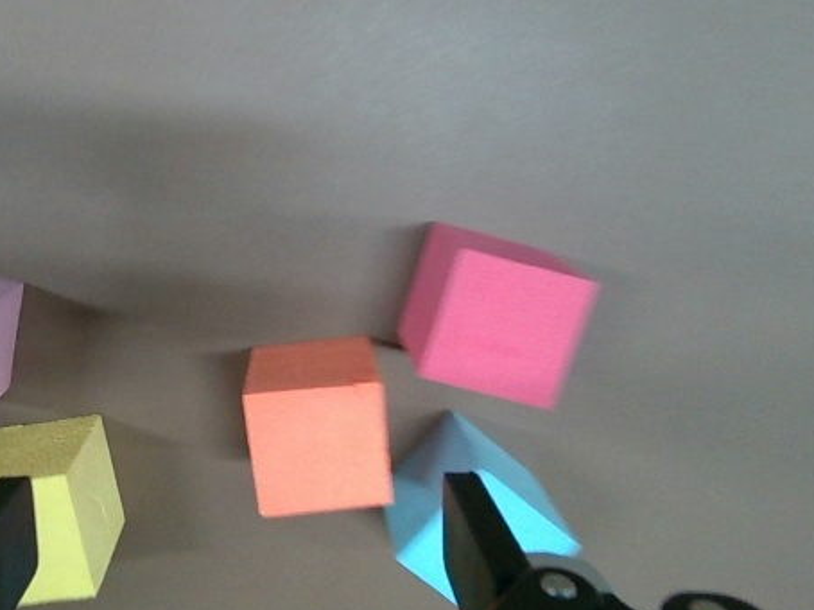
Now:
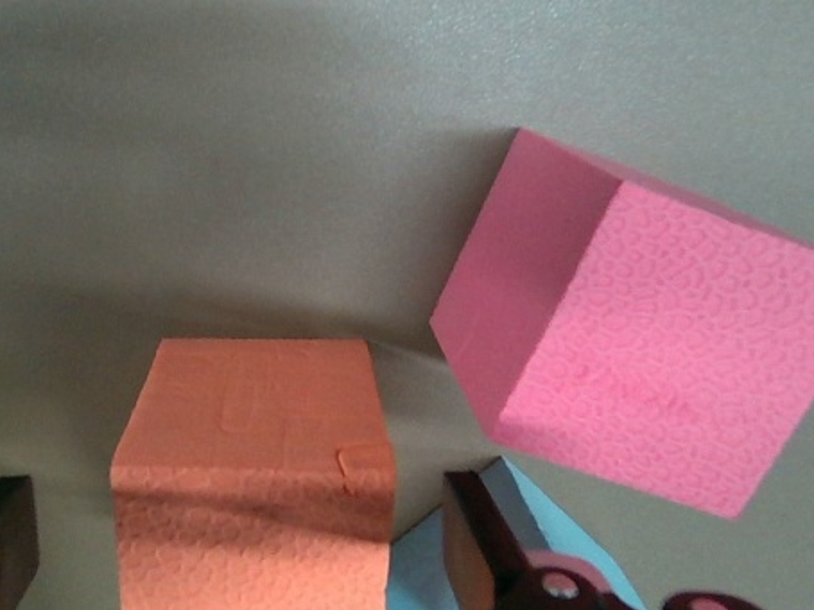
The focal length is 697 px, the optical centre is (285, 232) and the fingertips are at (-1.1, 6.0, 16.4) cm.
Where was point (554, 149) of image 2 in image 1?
[451, 231]
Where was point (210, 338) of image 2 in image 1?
[280, 344]
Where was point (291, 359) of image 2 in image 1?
[325, 347]
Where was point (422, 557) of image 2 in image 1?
[416, 463]
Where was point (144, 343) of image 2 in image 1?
[238, 357]
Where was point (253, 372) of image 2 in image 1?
[306, 355]
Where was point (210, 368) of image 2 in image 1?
[283, 356]
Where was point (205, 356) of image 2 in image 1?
[279, 351]
